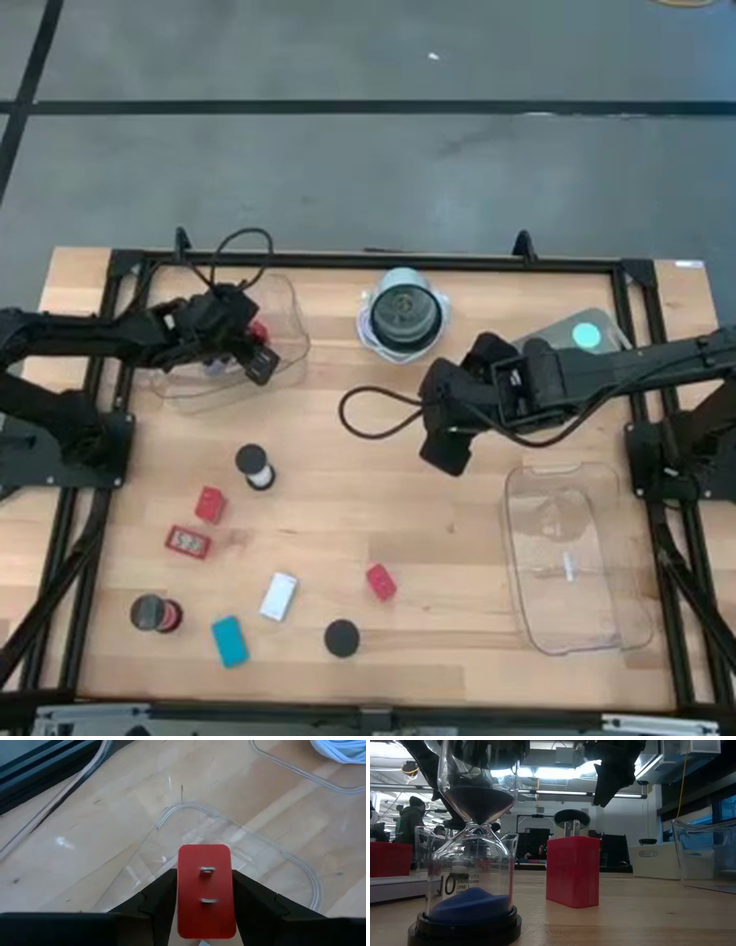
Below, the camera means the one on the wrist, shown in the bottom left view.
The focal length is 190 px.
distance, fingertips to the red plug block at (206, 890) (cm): 2.1
